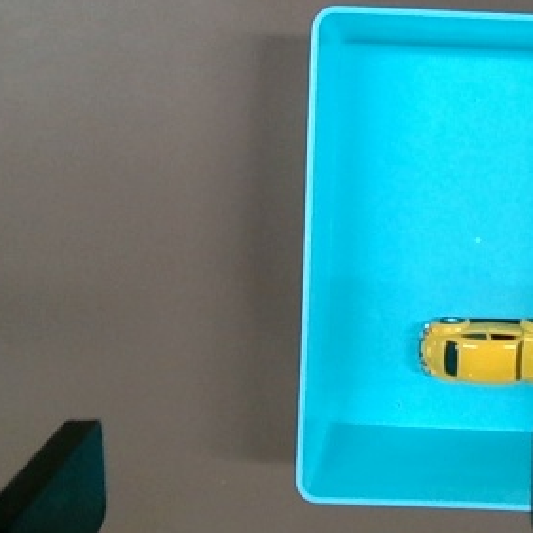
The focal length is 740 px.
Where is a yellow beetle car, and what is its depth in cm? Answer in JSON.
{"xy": [471, 351], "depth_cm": 53.7}
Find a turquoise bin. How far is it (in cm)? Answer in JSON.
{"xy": [501, 158], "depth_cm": 55.2}
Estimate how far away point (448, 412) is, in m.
0.571
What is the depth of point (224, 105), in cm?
55.2
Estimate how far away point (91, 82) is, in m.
0.551
